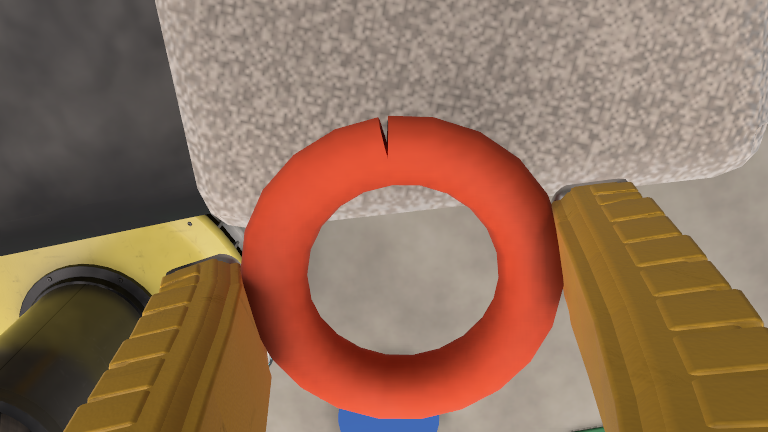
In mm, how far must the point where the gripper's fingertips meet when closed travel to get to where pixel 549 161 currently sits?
102

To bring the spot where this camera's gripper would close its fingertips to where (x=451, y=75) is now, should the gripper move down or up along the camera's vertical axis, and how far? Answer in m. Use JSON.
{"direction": "up", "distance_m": 0.064}

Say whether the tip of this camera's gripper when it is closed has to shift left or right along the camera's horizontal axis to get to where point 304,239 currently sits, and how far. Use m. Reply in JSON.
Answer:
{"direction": "left", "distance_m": 0.023}

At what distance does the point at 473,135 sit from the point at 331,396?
72mm

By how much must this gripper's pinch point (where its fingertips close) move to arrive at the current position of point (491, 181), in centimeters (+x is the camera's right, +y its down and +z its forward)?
(1.9, -2.3, -1.9)

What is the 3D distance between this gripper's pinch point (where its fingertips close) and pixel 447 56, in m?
0.098

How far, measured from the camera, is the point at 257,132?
244 mm

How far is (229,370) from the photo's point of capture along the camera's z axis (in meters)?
0.126

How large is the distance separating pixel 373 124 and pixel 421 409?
0.071 m

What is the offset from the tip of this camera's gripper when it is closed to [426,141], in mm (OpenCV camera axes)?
(4, -31, -21)

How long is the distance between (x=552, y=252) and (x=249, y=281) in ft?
0.229

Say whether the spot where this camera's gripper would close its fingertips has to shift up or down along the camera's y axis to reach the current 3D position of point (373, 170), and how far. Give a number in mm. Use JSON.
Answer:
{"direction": "up", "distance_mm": 25}

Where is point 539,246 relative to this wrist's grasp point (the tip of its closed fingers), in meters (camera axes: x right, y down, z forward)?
(0.030, -0.009, -0.014)

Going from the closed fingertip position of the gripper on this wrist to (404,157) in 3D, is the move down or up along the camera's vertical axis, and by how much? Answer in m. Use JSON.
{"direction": "up", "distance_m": 0.028}

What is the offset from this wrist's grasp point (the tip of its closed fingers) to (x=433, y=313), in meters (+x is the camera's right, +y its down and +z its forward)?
(0.082, 0.156, 1.031)

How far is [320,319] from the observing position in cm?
16.7

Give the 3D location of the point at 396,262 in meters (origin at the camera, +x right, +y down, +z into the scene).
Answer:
(0.021, 0.079, 1.168)

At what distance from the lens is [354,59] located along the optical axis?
234mm

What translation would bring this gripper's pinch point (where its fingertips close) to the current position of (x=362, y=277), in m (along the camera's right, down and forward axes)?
(-0.042, 0.091, 1.010)

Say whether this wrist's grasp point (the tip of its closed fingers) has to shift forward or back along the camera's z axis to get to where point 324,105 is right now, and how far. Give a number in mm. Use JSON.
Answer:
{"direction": "forward", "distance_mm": 72}
